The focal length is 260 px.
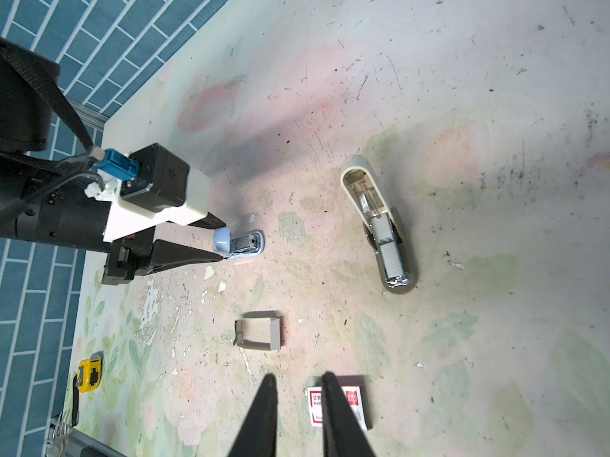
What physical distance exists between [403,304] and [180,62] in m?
0.60

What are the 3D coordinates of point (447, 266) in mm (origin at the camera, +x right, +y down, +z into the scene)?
(110, 28, 205)

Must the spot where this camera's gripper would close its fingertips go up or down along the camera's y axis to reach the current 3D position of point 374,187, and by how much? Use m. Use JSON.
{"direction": "up", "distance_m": 0.082}

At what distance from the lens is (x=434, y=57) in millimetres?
247

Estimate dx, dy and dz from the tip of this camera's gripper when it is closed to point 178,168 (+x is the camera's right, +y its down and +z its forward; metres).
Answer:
(-0.085, -0.093, 0.088)

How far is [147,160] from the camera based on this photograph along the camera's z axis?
179 millimetres

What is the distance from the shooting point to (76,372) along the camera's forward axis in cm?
52.8

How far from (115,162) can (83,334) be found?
0.58 meters

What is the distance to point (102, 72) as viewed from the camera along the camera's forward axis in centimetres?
62.5

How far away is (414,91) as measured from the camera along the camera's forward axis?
0.25 m

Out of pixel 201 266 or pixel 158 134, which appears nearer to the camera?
pixel 201 266

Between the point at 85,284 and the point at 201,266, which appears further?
the point at 85,284

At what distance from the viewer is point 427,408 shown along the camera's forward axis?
0.19m

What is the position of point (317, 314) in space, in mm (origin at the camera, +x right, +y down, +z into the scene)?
(12, 80, 254)

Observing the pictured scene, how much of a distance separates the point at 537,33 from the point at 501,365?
0.23 m

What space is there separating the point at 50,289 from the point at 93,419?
0.33m

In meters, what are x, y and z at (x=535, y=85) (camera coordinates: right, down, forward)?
(0.170, -0.099, 0.201)

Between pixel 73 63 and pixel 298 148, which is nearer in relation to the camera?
pixel 298 148

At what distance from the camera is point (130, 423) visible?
1.266 ft

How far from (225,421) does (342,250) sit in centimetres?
23.2

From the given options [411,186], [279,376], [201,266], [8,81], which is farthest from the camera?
[201,266]

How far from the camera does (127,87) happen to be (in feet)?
2.21

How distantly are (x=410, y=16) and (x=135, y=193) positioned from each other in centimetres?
29.8

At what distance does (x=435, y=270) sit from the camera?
0.21m

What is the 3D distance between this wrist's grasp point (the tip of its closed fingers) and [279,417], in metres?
0.20

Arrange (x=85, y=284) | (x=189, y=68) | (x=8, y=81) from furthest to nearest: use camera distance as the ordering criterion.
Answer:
(x=85, y=284) > (x=189, y=68) > (x=8, y=81)

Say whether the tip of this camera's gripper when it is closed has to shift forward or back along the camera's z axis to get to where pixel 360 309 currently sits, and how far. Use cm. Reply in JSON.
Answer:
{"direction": "forward", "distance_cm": 14.1}
